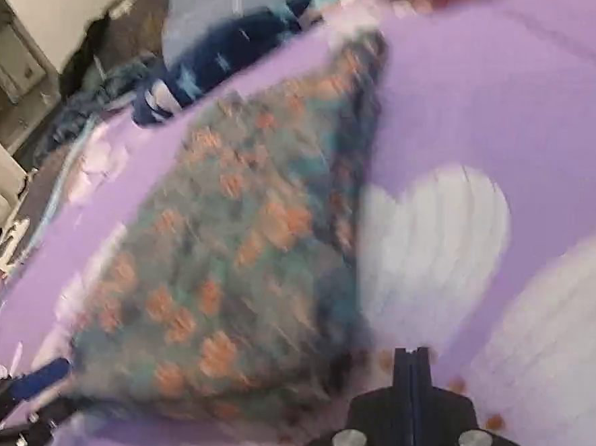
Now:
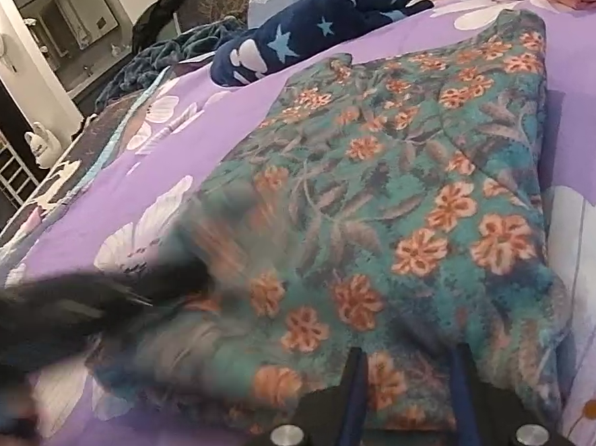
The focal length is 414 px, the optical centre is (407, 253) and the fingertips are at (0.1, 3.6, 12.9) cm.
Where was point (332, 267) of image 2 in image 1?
[201, 276]
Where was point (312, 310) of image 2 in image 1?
[186, 310]
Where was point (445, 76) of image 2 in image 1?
[294, 107]
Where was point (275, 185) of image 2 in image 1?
[170, 224]
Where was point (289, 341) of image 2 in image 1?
[171, 337]
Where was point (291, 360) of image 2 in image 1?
[173, 352]
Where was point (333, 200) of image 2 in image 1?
[207, 229]
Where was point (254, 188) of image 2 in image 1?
[156, 229]
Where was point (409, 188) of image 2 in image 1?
[251, 207]
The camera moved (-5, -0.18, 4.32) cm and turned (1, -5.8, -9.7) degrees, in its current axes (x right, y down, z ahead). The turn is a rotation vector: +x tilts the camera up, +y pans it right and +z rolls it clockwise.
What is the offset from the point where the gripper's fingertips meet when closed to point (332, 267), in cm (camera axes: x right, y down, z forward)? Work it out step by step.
Match in image 1: (201, 276)
Lens distortion: too large to triangulate
Estimated depth ≈ 14.7 cm
Right of the camera = (x − centre x) × depth / focal length = (332 − 407) × 14.7 / 414 = -2.7 cm
Down from the camera = (y − centre y) × depth / focal length = (267 − 253) × 14.7 / 414 = 0.5 cm
From the fingertips = (right, down, depth) − fingertips = (-2.7, 0.5, 14.7) − (0.1, 3.6, 12.9) = (-2.8, -3.1, 1.8) cm
Would the fingertips close on that exact spot? no
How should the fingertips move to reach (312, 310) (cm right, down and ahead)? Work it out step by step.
Match in image 1: (186, 310)
Lens distortion: too large to triangulate
Estimated depth ≈ 14.3 cm
Right of the camera = (x − centre x) × depth / focal length = (312 − 407) × 14.3 / 414 = -3.3 cm
Down from the camera = (y − centre y) × depth / focal length = (310 − 253) × 14.3 / 414 = 2.0 cm
From the fingertips = (right, down, depth) − fingertips = (-3.3, 2.0, 14.3) − (0.1, 3.6, 12.9) = (-3.4, -1.6, 1.4) cm
Would the fingertips close on that exact spot? no
